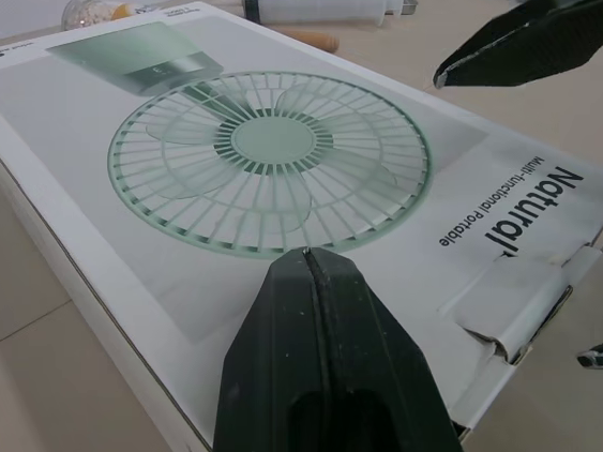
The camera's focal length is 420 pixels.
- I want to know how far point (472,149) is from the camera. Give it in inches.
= 6.1
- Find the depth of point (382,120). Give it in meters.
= 0.162
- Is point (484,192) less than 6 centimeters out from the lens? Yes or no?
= No
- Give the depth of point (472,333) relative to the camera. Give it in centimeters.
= 9.8
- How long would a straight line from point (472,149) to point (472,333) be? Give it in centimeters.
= 7.9
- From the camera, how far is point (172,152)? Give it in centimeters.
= 14.1
